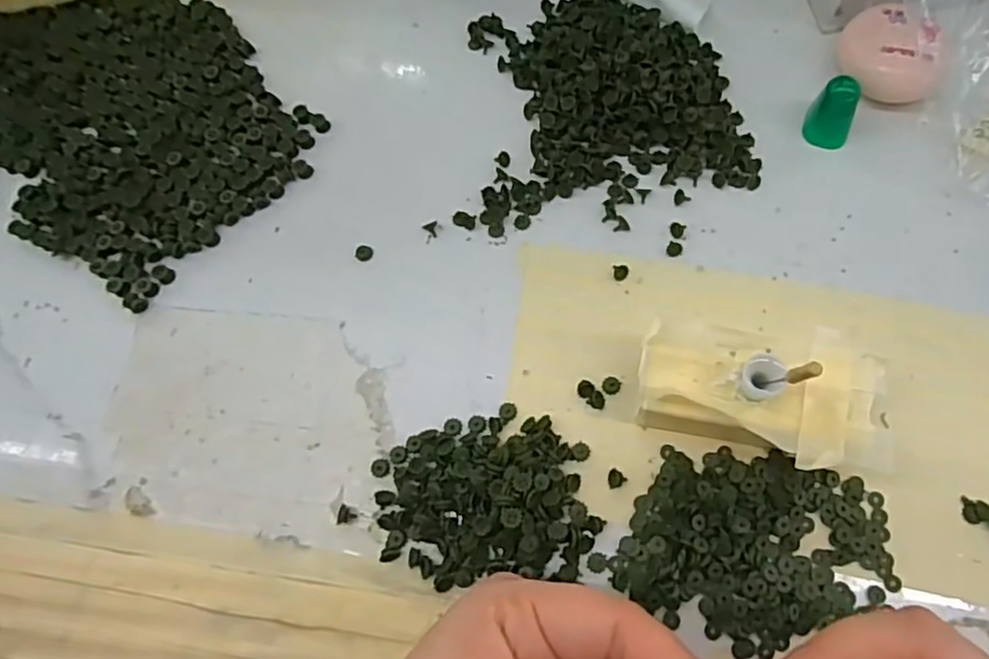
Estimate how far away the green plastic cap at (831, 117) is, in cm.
28.9
